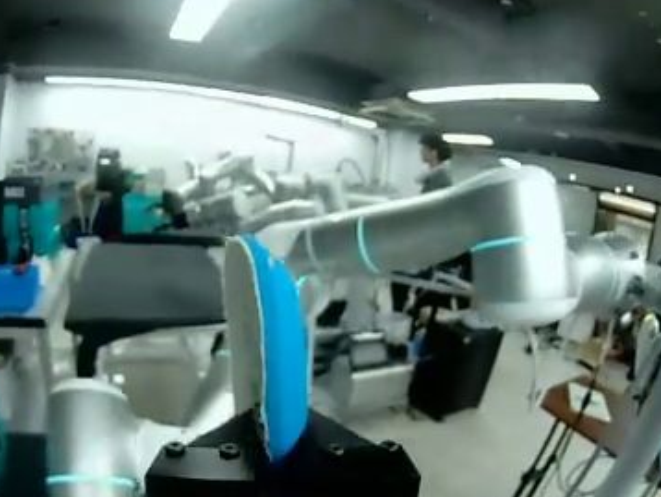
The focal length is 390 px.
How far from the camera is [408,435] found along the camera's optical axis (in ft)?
6.37

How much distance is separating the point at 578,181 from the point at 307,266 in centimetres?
616.6

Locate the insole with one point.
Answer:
(272,351)

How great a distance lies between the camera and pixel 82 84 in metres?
3.87

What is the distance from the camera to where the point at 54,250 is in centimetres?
157.6

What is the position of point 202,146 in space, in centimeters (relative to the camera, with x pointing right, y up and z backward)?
(-160.1, 131.3, -467.4)

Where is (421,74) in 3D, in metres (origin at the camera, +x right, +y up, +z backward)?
(1.175, 2.140, -4.425)

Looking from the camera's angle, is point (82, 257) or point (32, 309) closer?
point (32, 309)

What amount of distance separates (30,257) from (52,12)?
3491mm

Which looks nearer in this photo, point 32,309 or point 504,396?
point 32,309

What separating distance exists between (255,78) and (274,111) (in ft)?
1.85

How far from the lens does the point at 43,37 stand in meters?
3.32

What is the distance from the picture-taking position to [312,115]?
5208mm

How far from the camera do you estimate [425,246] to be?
18.20 inches

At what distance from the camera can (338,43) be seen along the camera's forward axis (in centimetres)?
391.7

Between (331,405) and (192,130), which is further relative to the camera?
(192,130)

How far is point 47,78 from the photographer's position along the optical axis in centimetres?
359.6

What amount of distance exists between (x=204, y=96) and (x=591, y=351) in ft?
17.09
